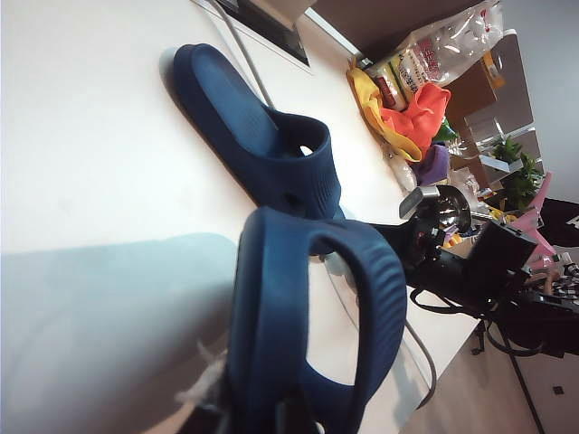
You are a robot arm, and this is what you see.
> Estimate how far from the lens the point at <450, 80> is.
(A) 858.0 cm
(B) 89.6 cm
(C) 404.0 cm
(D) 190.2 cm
B
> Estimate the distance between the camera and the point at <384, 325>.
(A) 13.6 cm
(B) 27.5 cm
A
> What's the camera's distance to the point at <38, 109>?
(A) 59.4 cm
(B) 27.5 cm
B
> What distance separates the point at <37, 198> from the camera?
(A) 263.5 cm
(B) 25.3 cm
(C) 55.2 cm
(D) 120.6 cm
B
